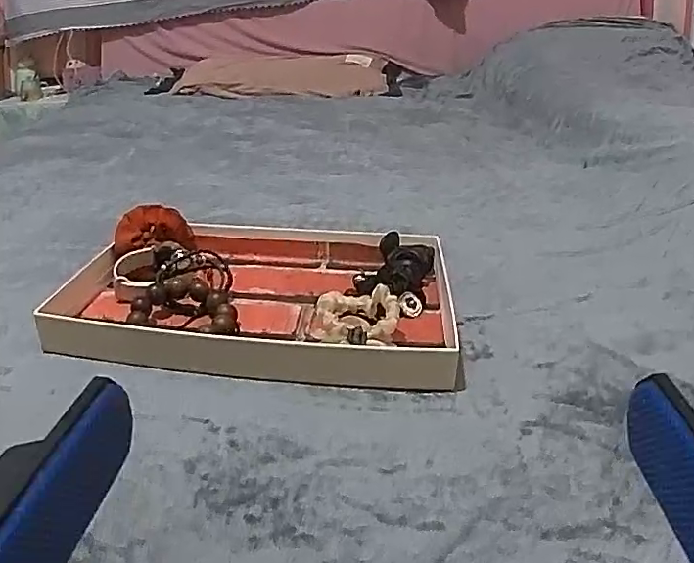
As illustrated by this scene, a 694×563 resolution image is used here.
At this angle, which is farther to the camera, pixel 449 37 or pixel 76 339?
pixel 449 37

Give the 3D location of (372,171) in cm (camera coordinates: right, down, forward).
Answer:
(4.1, -17.7, 96.7)

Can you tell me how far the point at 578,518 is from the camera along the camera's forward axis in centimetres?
31.1

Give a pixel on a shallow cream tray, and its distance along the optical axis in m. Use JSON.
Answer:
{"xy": [238, 357], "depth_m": 0.429}

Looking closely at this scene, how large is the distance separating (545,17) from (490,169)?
48.97 inches

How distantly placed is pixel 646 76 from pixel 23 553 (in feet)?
5.58

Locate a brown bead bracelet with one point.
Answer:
(184, 298)

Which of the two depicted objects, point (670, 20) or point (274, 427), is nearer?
point (274, 427)

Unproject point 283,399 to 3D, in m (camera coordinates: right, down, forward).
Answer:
(-0.044, 0.082, 0.416)

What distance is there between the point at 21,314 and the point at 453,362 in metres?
0.38

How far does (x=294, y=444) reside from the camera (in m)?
0.37

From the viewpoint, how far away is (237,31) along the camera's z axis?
193.9 cm

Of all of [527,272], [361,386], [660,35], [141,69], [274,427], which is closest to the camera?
[274,427]

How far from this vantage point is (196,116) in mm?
1366

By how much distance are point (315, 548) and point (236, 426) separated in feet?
0.37

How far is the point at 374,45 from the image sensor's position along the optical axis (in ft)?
6.39

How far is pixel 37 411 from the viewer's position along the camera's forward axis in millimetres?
379

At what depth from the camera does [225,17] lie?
6.310ft

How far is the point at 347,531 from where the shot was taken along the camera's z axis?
0.31m
